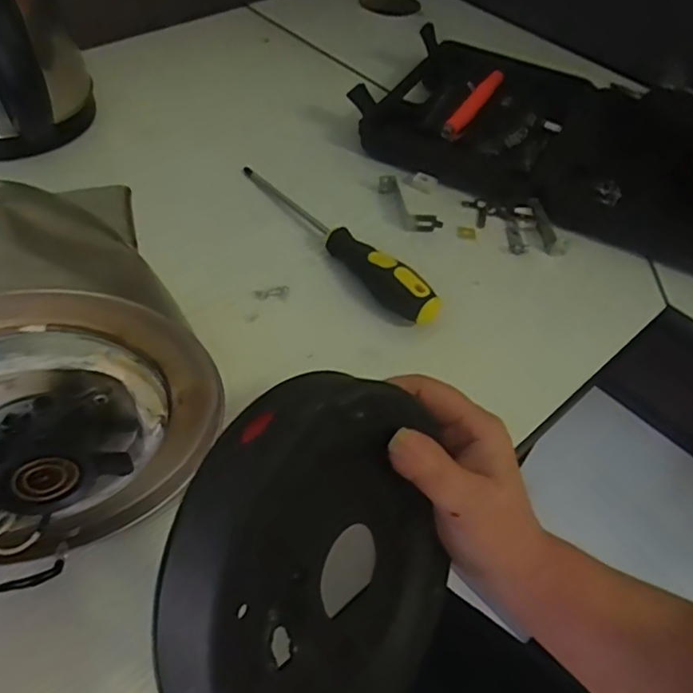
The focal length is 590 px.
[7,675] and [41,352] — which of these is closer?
[41,352]

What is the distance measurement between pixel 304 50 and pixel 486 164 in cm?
27.6

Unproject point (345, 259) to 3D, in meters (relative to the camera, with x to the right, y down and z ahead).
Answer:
(-0.001, -0.065, 0.441)

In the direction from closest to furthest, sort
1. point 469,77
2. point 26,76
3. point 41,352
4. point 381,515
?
point 41,352 < point 381,515 < point 26,76 < point 469,77

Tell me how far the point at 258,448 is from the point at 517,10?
892 mm

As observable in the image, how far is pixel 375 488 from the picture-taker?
0.819 ft

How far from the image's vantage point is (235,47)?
2.101 feet

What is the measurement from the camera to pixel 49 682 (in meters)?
0.268

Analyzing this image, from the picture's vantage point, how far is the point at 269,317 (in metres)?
0.408

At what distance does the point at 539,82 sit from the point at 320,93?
22.5 centimetres

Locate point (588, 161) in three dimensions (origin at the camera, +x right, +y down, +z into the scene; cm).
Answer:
(21.5, -16.5, 52.8)

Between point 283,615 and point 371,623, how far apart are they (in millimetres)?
58

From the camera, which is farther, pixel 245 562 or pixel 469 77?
pixel 469 77

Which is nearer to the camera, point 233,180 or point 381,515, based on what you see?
point 381,515

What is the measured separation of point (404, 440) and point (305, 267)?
0.230 m

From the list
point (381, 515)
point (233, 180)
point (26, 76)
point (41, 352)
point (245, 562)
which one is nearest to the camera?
point (245, 562)

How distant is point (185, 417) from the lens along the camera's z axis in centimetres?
28.7

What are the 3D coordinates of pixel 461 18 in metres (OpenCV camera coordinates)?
(0.147, -0.420, 0.761)

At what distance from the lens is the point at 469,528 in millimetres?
262

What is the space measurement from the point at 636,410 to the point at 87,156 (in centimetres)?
55.6

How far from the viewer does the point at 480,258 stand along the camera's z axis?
0.473 metres

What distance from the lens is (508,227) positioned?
490 millimetres

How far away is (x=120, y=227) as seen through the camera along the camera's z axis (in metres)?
0.302
